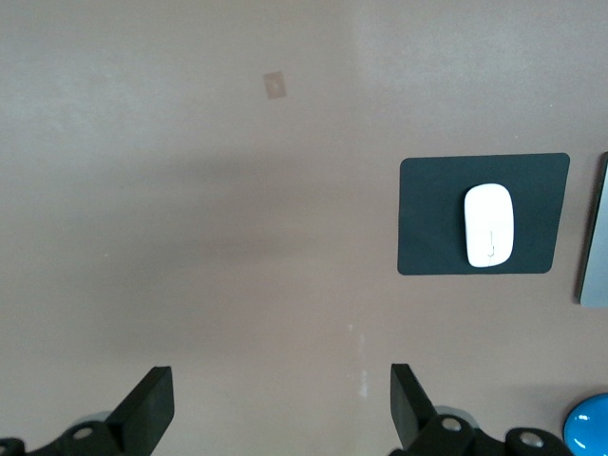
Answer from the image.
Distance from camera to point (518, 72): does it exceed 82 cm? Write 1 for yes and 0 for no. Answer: 0
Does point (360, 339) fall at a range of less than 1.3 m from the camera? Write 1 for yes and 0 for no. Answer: 1
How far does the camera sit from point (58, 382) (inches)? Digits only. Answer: 24.8
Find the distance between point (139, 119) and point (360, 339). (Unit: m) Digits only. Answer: 0.437
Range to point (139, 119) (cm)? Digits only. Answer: 47.3
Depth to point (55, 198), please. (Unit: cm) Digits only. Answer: 51.7
